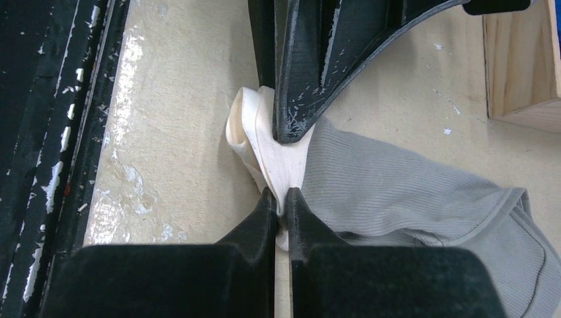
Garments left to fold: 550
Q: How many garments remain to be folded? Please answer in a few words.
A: 550 garments
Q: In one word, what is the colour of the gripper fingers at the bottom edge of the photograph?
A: Black
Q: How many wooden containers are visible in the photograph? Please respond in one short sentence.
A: There is one wooden container visible.
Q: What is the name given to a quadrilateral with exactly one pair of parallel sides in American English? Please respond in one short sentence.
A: Such a quadrilateral is called a trapezoid.
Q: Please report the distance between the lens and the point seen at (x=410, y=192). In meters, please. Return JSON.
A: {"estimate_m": 0.190}
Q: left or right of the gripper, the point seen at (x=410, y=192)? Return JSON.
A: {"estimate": "right"}
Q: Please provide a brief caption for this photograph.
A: Robotic grippers handling fabric
